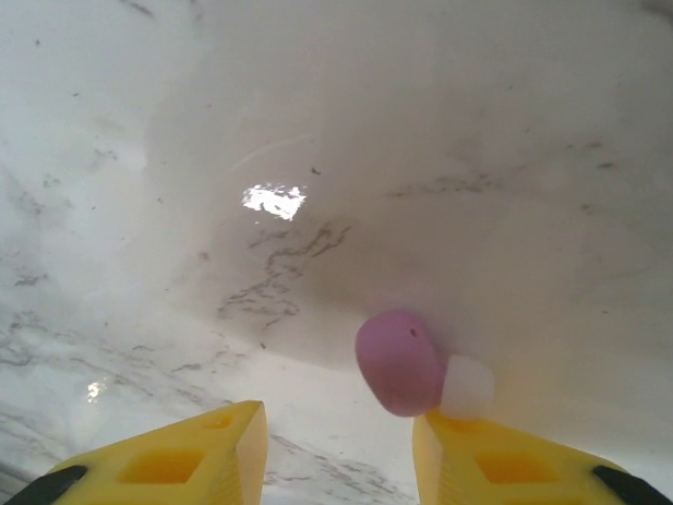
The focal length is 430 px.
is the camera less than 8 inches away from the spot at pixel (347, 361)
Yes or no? yes
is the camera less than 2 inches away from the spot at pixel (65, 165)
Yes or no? no
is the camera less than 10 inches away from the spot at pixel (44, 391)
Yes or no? yes
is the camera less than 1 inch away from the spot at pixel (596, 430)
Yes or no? no
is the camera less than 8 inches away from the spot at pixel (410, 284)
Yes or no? yes
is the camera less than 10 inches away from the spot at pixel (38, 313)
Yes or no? yes
